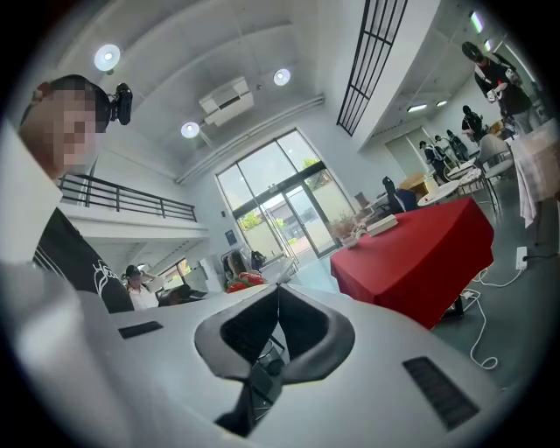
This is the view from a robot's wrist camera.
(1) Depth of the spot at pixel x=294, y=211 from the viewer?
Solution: 4.1 m
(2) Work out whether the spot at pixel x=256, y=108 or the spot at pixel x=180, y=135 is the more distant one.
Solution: The spot at pixel x=256, y=108
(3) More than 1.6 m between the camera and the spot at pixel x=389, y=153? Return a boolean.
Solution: True
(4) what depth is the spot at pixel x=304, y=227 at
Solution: 4.0 m
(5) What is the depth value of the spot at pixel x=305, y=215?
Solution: 4.1 m
